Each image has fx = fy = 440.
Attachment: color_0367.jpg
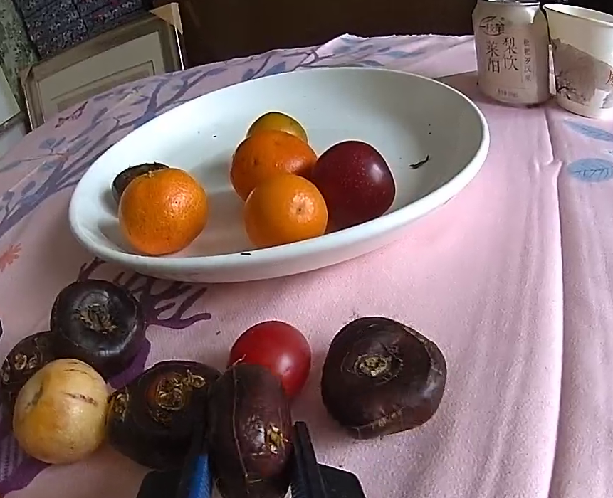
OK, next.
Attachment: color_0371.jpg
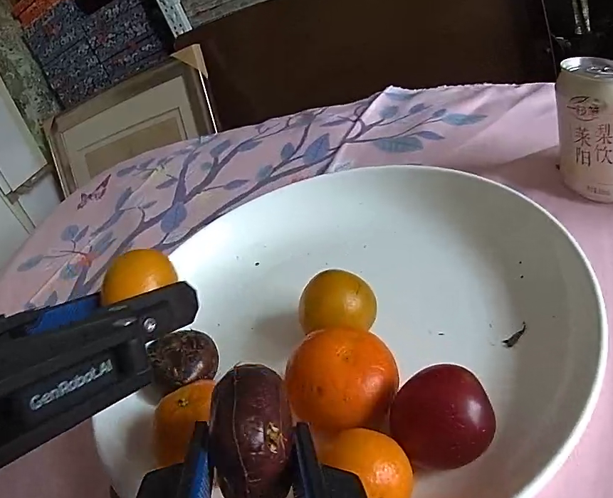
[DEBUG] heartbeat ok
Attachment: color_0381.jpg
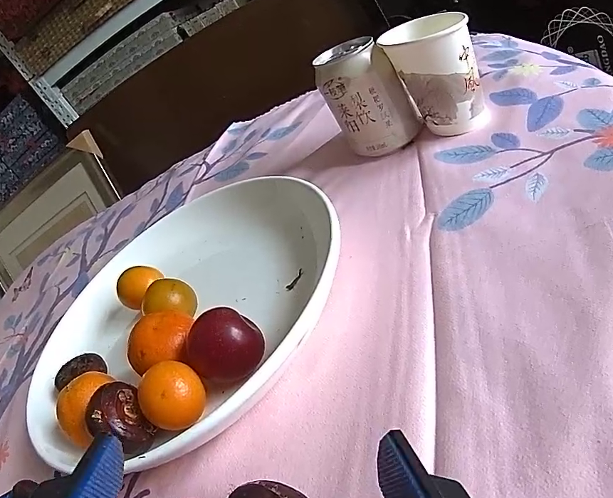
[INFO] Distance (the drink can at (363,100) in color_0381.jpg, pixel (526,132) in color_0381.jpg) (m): 0.123
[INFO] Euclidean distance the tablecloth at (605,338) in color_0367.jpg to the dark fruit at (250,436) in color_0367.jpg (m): 0.139
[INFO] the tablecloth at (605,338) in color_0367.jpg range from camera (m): 0.141
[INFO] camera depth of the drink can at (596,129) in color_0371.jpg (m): 0.228
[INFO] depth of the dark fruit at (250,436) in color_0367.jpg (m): 0.102
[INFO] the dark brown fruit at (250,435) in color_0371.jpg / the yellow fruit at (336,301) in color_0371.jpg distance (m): 0.105
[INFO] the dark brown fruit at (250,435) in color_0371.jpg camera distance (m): 0.099
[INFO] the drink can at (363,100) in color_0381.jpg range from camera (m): 0.323
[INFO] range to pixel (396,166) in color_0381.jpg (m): 0.331
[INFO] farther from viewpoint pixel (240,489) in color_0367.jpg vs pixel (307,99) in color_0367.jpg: pixel (307,99) in color_0367.jpg
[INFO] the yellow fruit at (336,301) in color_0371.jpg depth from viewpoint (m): 0.199
